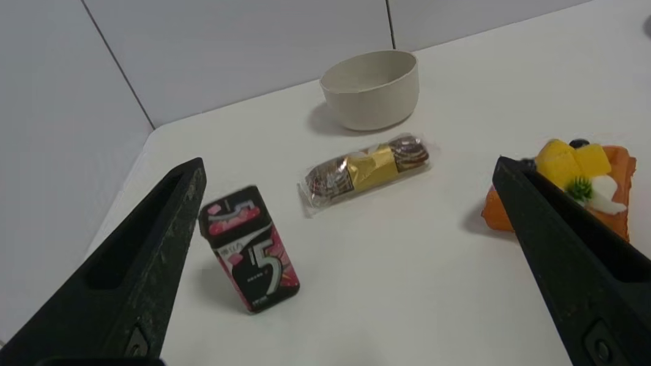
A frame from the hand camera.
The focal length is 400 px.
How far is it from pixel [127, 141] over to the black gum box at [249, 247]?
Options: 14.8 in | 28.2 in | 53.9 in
14.8 in

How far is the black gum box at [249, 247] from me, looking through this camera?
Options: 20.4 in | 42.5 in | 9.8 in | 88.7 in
9.8 in

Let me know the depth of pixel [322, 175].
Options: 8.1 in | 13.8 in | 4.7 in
13.8 in

